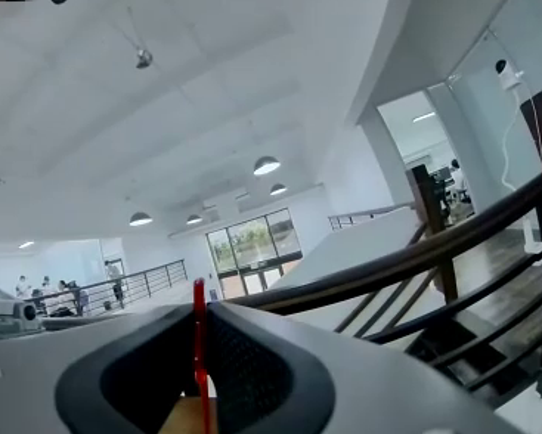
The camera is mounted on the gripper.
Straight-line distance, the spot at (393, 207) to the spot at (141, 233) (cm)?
~650.0 cm
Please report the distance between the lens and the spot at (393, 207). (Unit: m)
3.110 m or so.
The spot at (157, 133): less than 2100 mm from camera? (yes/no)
No.
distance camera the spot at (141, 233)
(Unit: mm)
Maybe 6130 mm.
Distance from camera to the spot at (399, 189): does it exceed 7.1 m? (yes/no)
No.
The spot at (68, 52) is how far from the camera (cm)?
It's roughly 142.7 cm from the lens.
